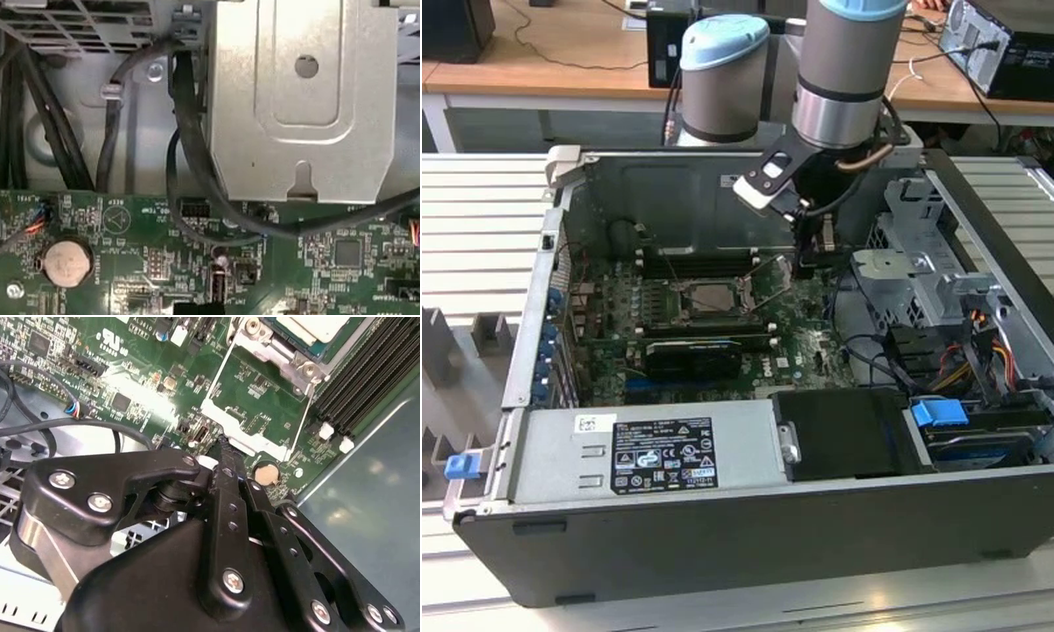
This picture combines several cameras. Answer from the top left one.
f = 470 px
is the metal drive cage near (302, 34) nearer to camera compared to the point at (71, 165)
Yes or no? yes
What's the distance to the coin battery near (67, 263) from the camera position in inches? About 8 in.
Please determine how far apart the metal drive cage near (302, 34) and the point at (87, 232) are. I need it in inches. Close to 5 in.
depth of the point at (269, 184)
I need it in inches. Roughly 5 in.
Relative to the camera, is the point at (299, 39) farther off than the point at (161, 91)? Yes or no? no
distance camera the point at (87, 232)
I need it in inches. It's roughly 8 in from the lens.
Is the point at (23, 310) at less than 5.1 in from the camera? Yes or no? no
